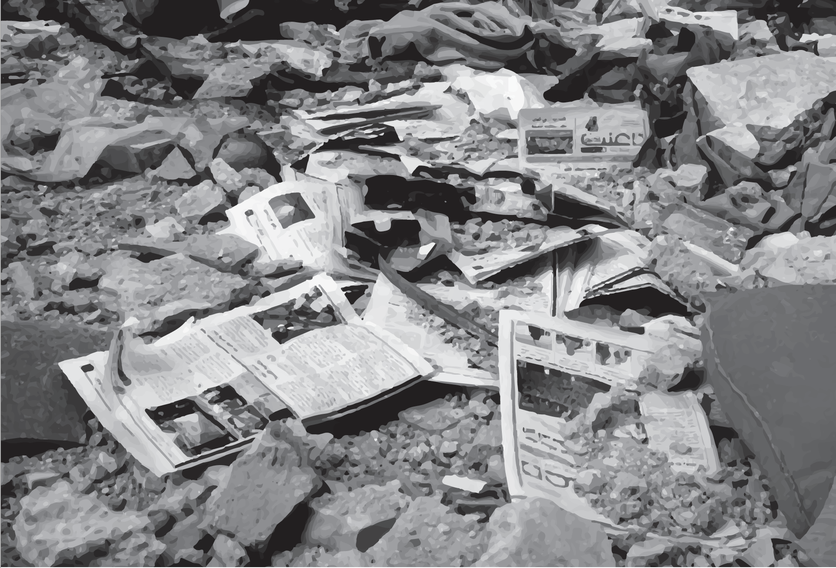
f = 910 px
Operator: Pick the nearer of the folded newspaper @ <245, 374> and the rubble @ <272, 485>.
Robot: The rubble.
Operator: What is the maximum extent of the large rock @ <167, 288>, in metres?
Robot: 0.26 meters.
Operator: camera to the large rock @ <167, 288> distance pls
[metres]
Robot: 1.62 meters.
